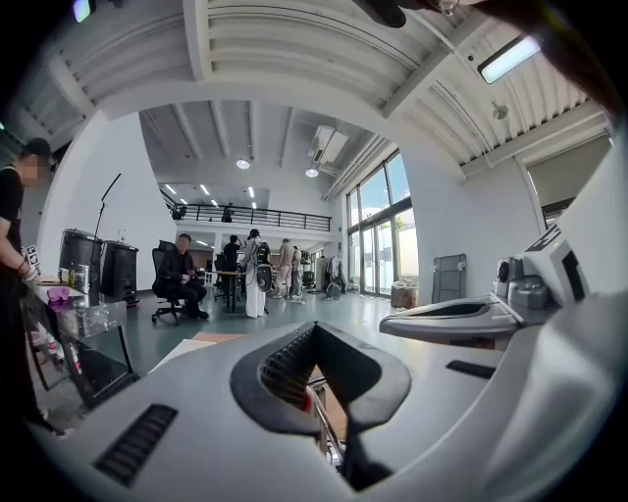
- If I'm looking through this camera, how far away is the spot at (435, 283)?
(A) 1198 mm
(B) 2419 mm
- (B) 2419 mm
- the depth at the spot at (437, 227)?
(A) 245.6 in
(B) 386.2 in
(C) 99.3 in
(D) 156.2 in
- (C) 99.3 in
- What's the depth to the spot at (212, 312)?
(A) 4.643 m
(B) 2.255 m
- (B) 2.255 m
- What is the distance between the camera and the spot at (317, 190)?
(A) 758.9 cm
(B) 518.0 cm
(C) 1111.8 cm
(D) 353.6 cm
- (A) 758.9 cm
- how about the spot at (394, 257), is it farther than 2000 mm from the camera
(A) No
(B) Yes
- (B) Yes
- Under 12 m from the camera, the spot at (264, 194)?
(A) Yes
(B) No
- (A) Yes
